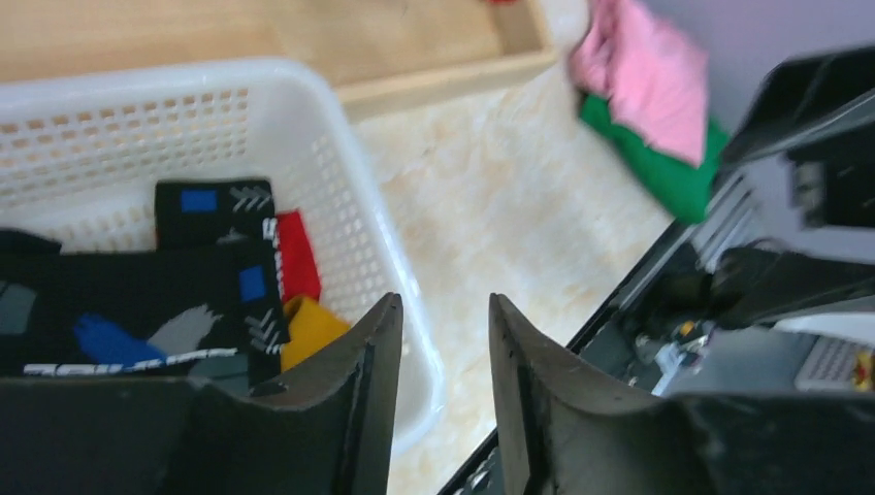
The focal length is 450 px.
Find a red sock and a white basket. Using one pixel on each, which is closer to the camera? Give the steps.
Red sock: at (301, 284), depth ≈ 33.6 cm
White basket: at (104, 133), depth ≈ 25.7 cm
Compare the depths: 25.7 < 33.6
Closer: white basket
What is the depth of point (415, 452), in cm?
40.1
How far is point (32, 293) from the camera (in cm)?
24.8
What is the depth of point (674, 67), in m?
0.609
